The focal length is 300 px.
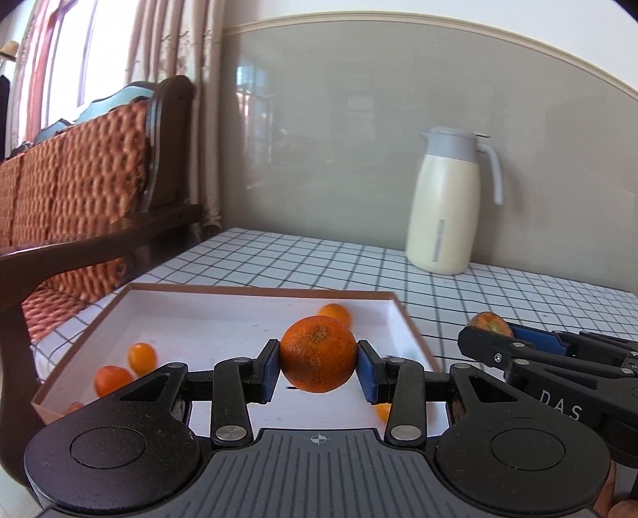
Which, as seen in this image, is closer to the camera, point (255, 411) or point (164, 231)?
point (255, 411)

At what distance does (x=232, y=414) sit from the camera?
0.223ft

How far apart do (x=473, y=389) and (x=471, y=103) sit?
0.672 meters

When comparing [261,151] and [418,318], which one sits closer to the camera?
[418,318]

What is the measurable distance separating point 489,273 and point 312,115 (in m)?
0.531

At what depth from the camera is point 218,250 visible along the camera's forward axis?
58.3cm

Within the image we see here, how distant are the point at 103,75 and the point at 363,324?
1445 mm

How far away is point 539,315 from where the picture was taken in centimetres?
40.2

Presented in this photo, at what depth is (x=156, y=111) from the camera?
534mm

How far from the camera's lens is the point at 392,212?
2.161 ft

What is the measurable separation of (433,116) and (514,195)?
257mm

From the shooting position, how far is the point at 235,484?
4.4 cm

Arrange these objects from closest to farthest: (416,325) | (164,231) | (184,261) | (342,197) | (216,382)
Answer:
(216,382) → (416,325) → (184,261) → (164,231) → (342,197)

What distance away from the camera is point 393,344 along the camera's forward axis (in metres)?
0.331

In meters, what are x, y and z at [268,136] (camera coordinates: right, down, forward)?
(-0.126, -0.346, 0.673)

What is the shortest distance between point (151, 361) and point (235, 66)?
28.95 inches

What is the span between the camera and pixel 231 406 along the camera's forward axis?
72 mm

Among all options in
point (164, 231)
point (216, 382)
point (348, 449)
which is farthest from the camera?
point (164, 231)

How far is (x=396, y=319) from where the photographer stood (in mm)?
330

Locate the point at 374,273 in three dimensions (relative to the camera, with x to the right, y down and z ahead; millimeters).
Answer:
(98, -5, 528)

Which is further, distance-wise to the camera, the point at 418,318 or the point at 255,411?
the point at 418,318

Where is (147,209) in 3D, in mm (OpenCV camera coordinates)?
(-386, -150, 579)

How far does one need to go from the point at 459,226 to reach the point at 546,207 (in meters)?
0.295
